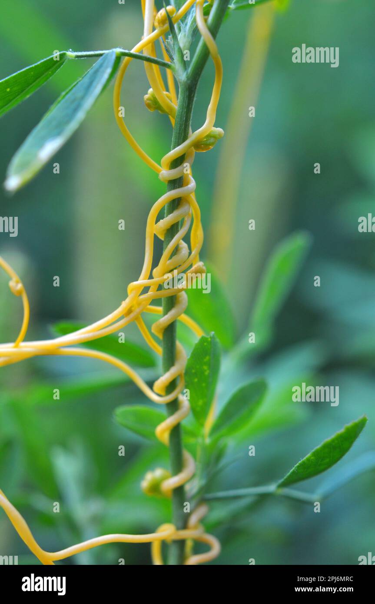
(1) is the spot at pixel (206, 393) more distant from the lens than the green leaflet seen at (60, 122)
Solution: Yes
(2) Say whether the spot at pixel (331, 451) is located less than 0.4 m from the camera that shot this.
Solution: Yes
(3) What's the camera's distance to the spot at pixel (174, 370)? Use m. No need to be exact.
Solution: 0.16 m
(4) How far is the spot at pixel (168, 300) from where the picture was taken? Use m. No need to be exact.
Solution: 0.15 m
